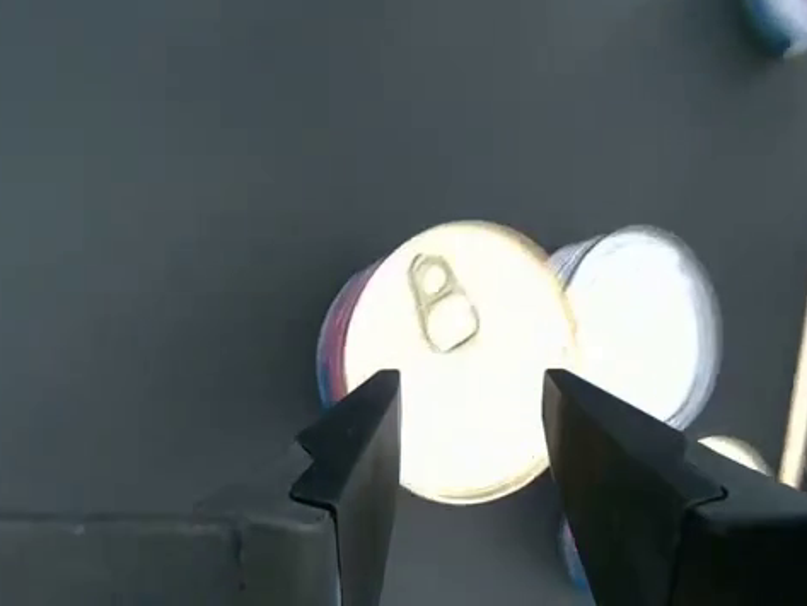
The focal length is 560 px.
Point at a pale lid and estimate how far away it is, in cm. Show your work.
Location: (463, 321)
Opposite edges: (421, 495), (492, 224)
Apparent size = √((492 − 421)² + (495 − 224)²) = 280 px
Physical size ≈ 8.5 cm
Distance from the camera = focal length × physical size / apparent size = 560 × 8.5 / 280 = 17.0 cm
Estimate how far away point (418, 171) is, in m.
0.219
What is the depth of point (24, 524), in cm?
3.5
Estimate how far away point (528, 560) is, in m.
0.233
